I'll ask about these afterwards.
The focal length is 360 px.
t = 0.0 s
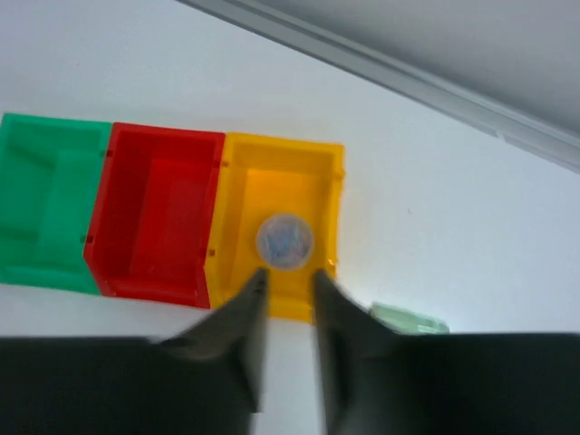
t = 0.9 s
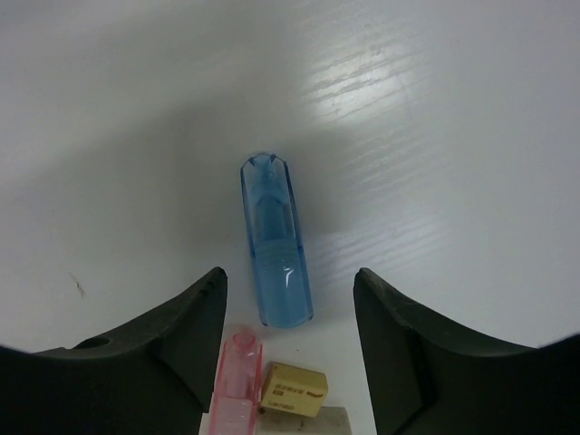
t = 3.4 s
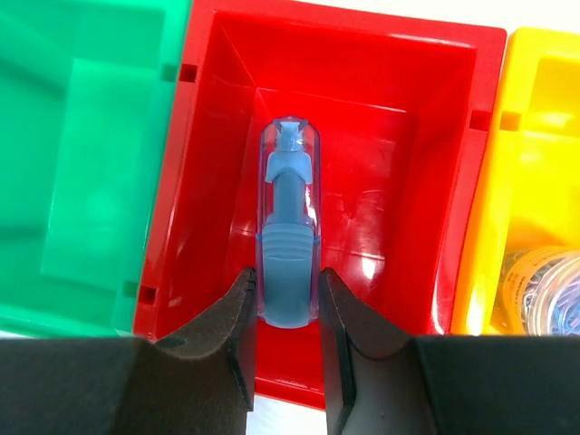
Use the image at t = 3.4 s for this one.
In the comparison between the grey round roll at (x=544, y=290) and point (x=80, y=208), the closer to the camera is the grey round roll at (x=544, y=290).
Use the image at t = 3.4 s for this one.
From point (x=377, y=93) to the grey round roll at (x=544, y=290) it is 12.0 centimeters.
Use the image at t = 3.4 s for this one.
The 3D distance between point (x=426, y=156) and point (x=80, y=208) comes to 20.7 centimeters.
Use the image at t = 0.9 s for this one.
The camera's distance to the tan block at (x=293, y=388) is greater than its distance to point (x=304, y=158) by 3.2 centimeters.
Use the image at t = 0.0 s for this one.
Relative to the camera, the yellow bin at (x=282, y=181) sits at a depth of 41.9 centimeters.
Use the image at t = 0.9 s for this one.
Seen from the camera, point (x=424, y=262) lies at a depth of 17.9 centimeters.
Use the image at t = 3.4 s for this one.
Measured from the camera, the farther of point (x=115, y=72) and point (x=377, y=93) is point (x=115, y=72).
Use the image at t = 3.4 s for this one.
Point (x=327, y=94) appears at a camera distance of 19.9 centimeters.
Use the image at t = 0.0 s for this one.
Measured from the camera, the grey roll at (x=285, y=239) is 36.5 centimeters away.
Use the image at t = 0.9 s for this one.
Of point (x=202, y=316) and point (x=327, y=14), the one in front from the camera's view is point (x=202, y=316).
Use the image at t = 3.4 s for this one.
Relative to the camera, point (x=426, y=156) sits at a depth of 16.9 centimeters.
